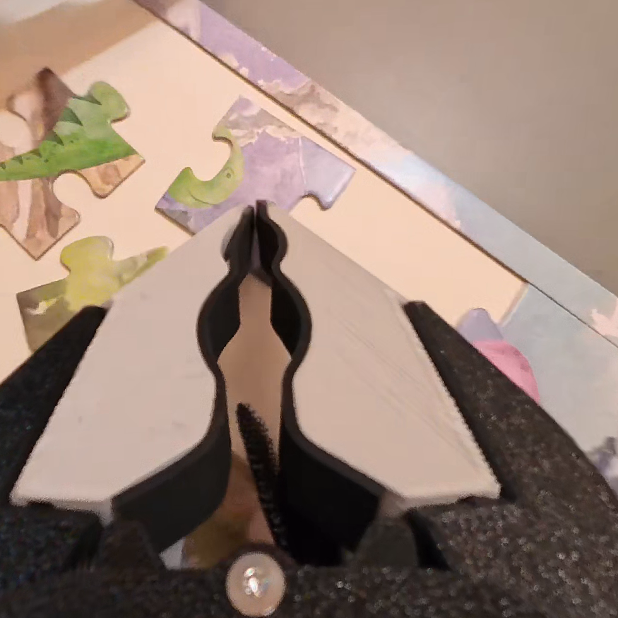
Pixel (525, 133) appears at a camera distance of 17.0 centimeters.
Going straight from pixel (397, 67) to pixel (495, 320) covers 8.9 centimeters.
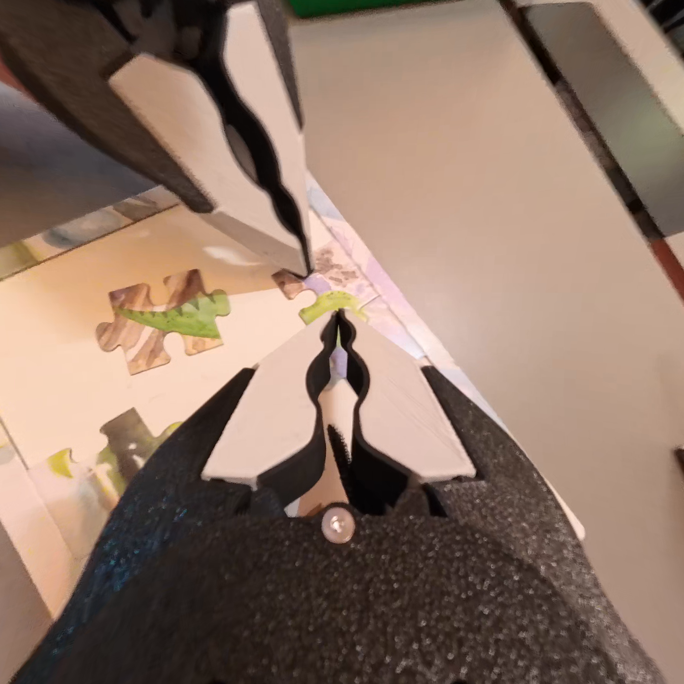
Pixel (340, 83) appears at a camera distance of 21.3 centimeters.
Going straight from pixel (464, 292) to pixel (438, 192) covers 7.6 centimeters.
